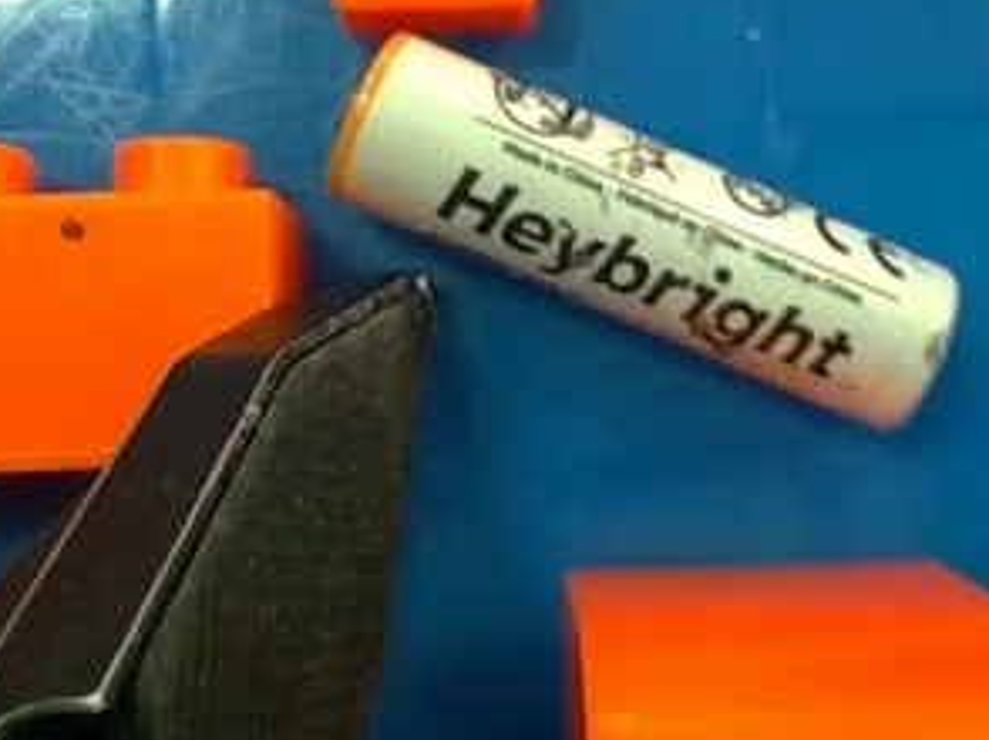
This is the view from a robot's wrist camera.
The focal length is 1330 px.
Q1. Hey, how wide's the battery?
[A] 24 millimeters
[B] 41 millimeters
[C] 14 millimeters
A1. C

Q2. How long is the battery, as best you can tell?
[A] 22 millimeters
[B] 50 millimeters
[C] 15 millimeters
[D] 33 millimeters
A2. B

